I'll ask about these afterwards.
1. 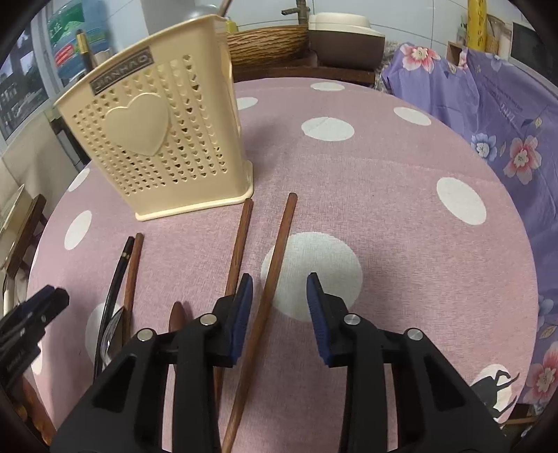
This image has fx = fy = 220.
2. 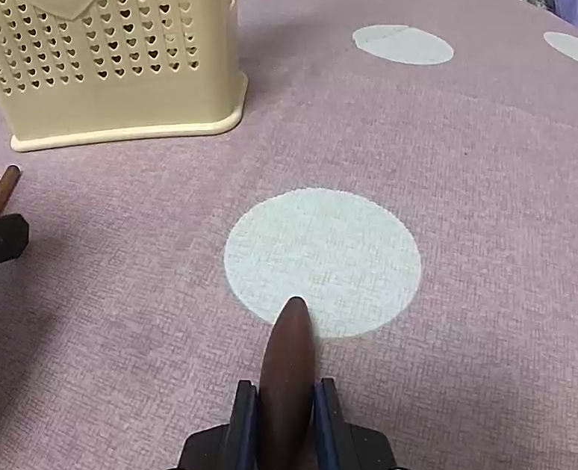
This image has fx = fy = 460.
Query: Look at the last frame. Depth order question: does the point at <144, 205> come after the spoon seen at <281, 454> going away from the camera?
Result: yes
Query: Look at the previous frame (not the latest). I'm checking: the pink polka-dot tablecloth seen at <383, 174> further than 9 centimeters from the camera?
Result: yes
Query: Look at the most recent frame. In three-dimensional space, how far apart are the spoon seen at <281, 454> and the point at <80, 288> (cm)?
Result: roughly 10.2 centimeters
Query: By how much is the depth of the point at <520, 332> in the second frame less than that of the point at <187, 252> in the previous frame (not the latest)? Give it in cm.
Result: 2.7 centimeters
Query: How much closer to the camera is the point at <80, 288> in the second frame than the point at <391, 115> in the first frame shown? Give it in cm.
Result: 12.6 centimeters
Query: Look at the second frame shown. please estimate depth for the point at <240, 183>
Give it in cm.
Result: roughly 19.7 centimeters
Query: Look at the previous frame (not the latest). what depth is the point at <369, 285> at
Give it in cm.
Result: roughly 13.7 centimeters
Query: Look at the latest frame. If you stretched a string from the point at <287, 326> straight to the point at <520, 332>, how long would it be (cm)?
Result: roughly 8.2 centimeters
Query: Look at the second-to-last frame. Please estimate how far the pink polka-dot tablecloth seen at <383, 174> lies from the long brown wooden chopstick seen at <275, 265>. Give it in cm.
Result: roughly 14.7 centimeters
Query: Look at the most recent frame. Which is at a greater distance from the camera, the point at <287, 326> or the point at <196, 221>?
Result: the point at <196, 221>
